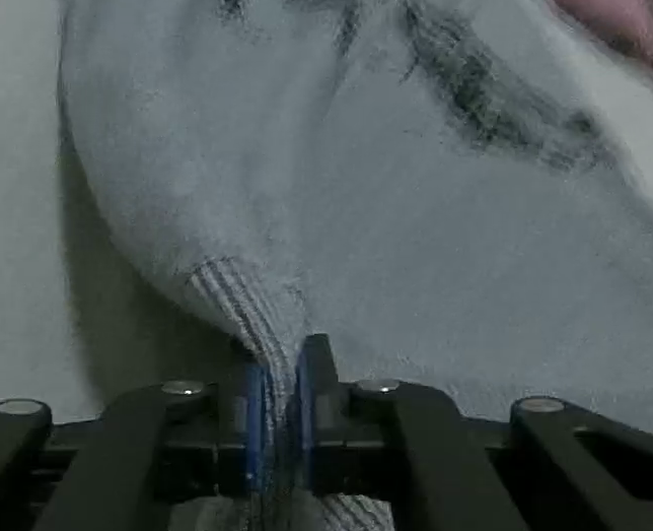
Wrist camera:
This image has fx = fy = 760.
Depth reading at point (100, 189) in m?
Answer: 0.203 m.
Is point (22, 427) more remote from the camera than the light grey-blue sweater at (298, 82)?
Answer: Nope.
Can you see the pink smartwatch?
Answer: Nope.
